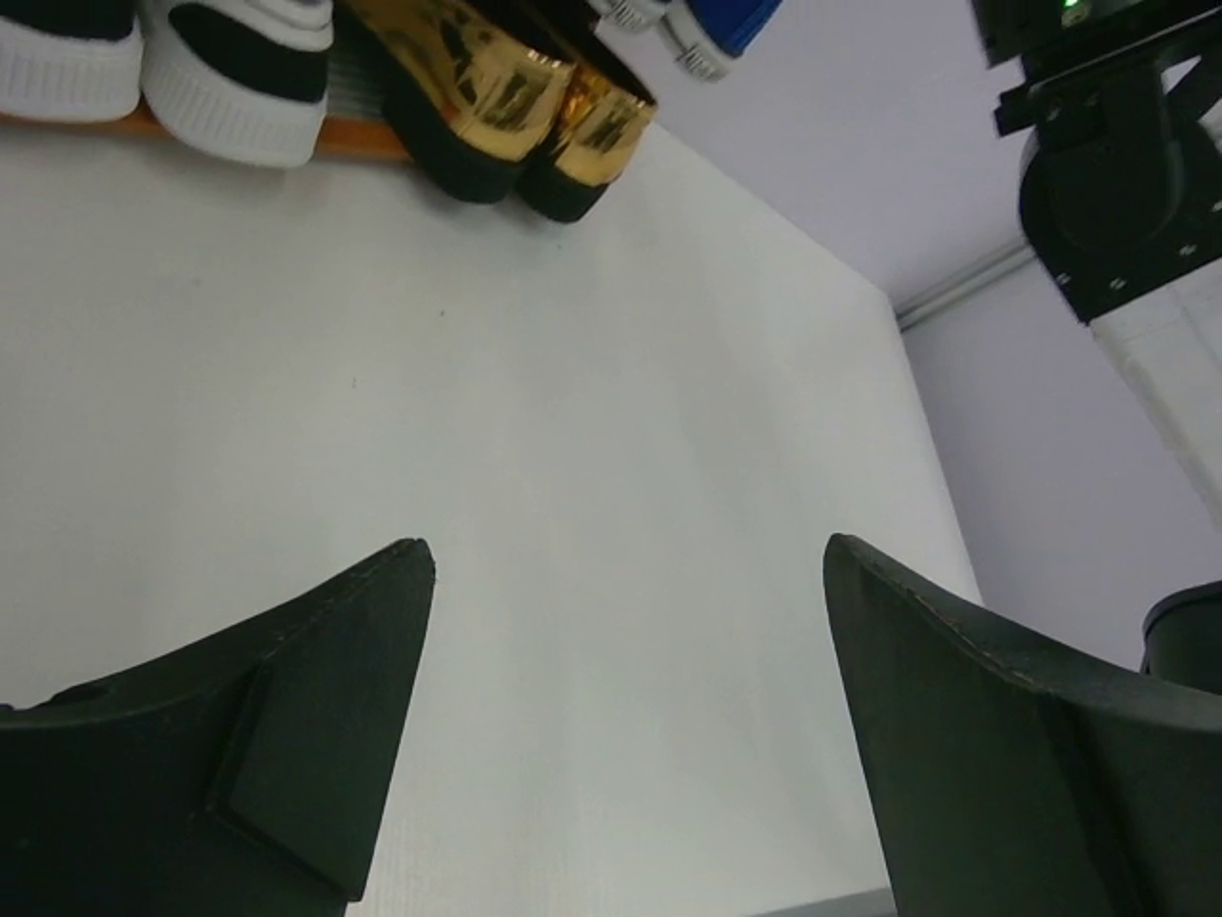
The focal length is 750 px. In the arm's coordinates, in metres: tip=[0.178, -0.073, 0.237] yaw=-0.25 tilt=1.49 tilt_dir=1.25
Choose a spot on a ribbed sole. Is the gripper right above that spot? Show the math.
Ribbed sole: pixel (218, 115)
Where the gripper would land: (243, 747)
Gap right in the image ≈ -0.101 m
Gap up in the image ≈ 0.243 m
Image right, in the arm's axes = (cos(yaw), sin(yaw)) = (cos(-0.25), sin(-0.25)) = (0.969, -0.247)
Image up, in the arm's axes = (-sin(yaw), cos(yaw)) = (0.247, 0.969)
Move = gap right × image right + gap up × image up = -0.101 × (0.969, -0.247) + 0.243 × (0.247, 0.969) = (-0.038, 0.260) m
New position = tip + move = (0.178, -0.073) + (-0.038, 0.260) = (0.140, 0.187) m
Distance to move = √((-0.038)² + 0.260²) = 0.263 m
Lined up (within 0.02 m)? 0.263 ≥ 0.02, so no
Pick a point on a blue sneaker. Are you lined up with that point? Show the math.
Blue sneaker: pixel (707, 33)
Where the gripper would land: (243, 747)
Gap right in the image ≈ 0.093 m
Gap up in the image ≈ 0.384 m
Image right, in the arm's axes = (cos(yaw), sin(yaw)) = (cos(-0.25), sin(-0.25)) = (0.969, -0.247)
Image up, in the arm's axes = (-sin(yaw), cos(yaw)) = (0.247, 0.969)
Move = gap right × image right + gap up × image up = 0.093 × (0.969, -0.247) + 0.384 × (0.247, 0.969) = (0.185, 0.349) m
New position = tip + move = (0.178, -0.073) + (0.185, 0.349) = (0.363, 0.276) m
Distance to move = √(0.185² + 0.349²) = 0.395 m
Lined up (within 0.02 m)? 0.395 ≥ 0.02, so no
